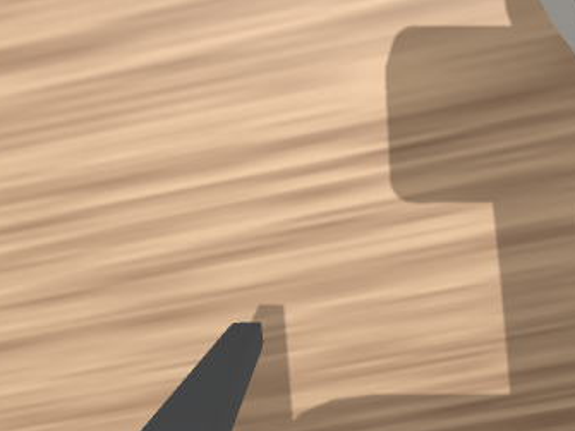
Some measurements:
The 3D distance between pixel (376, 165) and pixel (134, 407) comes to 8.7 centimeters.
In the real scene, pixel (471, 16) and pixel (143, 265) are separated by 9.2 centimeters, point to point.
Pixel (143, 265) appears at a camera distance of 19.3 centimeters.
